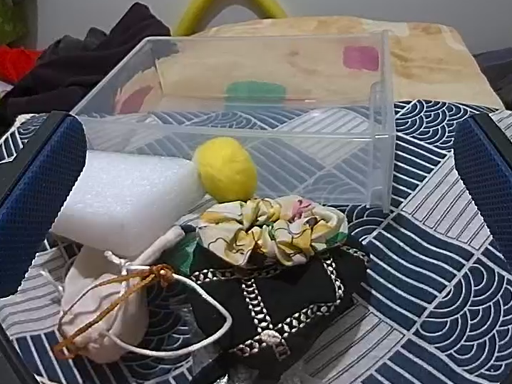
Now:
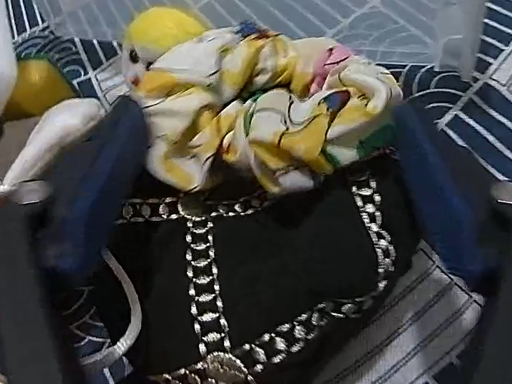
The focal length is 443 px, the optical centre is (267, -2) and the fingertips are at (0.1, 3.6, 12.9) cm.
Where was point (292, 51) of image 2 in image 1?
[275, 205]
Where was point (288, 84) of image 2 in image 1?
[279, 218]
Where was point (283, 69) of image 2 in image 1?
[273, 213]
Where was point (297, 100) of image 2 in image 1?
[288, 223]
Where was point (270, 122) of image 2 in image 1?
[284, 233]
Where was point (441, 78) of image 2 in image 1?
[370, 211]
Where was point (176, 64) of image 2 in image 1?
[223, 210]
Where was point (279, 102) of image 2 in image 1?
[283, 225]
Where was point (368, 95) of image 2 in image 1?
[327, 219]
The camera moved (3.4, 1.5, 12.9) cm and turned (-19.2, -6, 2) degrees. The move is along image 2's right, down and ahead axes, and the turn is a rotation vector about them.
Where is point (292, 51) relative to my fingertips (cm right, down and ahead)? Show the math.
Same point in image 1: (275, 205)
Lens distortion: too large to triangulate
Estimated depth ~ 12.8 cm
Right of the camera = (x - centre x) * depth / focal length = (292 - 267) * 12.8 / 443 = 0.7 cm
Down from the camera = (y - centre y) * depth / focal length = (51 - (-2)) * 12.8 / 443 = 1.5 cm
From the fingertips = (right, down, depth) - fingertips = (0.7, 1.5, 12.8) - (0.1, 3.6, 12.9) = (0.6, -2.1, -0.1) cm
Between the fingers? no
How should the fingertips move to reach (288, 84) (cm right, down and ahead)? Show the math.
Same point in image 1: (279, 218)
Lens distortion: too large to triangulate
Estimated depth ~ 12.3 cm
Right of the camera = (x - centre x) * depth / focal length = (288 - 267) * 12.3 / 443 = 0.6 cm
Down from the camera = (y - centre y) * depth / focal length = (84 - (-2)) * 12.3 / 443 = 2.4 cm
From the fingertips = (right, down, depth) - fingertips = (0.6, 2.4, 12.3) - (0.1, 3.6, 12.9) = (0.5, -1.2, -0.6) cm
Between the fingers? maybe
